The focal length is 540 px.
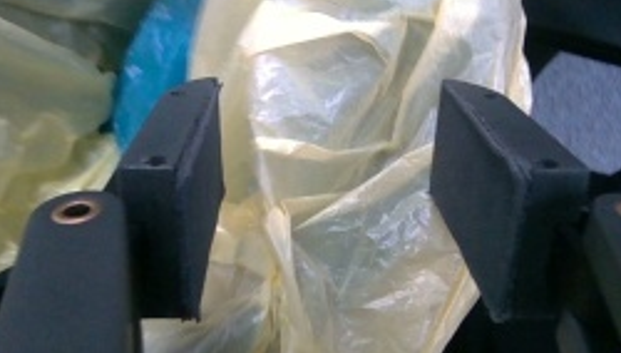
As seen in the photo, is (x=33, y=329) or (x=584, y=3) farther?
(x=584, y=3)

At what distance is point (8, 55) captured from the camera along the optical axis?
0.234m

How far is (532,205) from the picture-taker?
0.077 metres

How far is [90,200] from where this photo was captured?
0.246 feet

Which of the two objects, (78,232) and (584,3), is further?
(584,3)

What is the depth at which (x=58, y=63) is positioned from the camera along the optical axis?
0.251m

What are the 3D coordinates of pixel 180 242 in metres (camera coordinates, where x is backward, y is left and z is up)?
(-0.081, 0.019, -0.010)

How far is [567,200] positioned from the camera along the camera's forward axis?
3.03 inches

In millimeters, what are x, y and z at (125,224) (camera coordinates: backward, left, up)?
(-72, 25, -6)

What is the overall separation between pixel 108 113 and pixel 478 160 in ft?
0.779

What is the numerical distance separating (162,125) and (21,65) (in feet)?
0.617

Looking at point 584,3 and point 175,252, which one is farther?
point 584,3

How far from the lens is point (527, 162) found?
77 mm

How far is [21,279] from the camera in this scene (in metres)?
0.062

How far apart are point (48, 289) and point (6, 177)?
21.2 centimetres

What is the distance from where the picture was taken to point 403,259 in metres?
0.138

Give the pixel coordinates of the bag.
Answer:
[331, 90]
